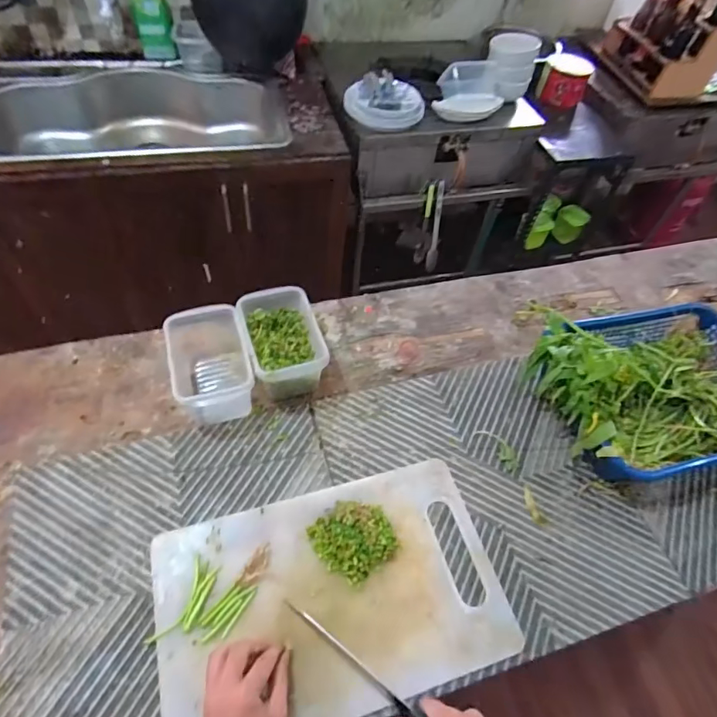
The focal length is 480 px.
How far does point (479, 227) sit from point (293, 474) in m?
1.365

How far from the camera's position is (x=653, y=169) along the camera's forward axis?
1832mm

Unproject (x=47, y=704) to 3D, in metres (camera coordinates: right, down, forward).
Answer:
(-0.321, 0.357, 0.493)

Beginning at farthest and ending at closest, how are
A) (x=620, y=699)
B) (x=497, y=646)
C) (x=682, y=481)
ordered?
(x=620, y=699) → (x=682, y=481) → (x=497, y=646)

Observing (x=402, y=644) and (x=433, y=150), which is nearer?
(x=402, y=644)

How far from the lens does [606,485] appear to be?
0.676 metres

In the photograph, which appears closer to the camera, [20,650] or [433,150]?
[20,650]

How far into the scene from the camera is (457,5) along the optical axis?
1.647 m

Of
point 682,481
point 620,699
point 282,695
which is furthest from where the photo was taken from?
point 620,699

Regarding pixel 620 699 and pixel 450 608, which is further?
pixel 620 699

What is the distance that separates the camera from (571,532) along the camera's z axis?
0.636m

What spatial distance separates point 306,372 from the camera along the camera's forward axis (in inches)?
27.09

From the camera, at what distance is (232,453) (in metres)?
0.669

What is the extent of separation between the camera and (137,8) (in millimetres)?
1417

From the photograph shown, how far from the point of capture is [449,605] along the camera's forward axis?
1.875ft

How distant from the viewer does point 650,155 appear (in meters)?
1.810

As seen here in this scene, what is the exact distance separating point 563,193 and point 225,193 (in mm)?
1540

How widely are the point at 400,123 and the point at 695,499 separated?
1.165 meters

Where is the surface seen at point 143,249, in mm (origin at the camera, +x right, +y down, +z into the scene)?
(-657, -332, 1456)

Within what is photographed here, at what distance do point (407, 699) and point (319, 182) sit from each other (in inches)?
47.76

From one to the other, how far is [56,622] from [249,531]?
0.735ft

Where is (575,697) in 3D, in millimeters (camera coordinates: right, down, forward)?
(601, 940, 1323)

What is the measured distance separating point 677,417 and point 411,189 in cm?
99.7
